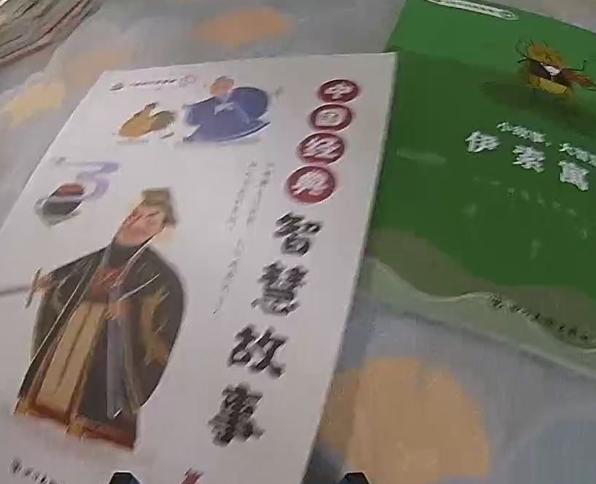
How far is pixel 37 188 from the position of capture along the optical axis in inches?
7.03

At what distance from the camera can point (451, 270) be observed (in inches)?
4.94

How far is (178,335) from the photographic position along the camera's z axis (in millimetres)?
126

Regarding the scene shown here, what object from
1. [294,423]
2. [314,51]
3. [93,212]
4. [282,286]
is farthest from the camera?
[314,51]

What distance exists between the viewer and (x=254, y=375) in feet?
0.379

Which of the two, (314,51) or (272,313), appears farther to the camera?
(314,51)

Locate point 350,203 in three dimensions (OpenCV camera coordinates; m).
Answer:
(0.017, -0.013, 0.143)

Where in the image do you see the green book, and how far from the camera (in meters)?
(541, 181), 0.141 meters

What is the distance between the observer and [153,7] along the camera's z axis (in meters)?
0.272

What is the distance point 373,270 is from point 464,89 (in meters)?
0.099

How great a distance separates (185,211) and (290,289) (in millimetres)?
50

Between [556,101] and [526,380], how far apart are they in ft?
0.418

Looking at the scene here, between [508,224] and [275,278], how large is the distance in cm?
7.5

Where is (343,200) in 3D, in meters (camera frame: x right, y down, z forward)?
(0.015, -0.014, 0.145)

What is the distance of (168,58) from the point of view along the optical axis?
0.219 m

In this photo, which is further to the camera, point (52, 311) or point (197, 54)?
point (197, 54)

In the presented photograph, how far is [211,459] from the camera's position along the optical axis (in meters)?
0.104

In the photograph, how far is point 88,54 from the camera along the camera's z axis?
24.8cm
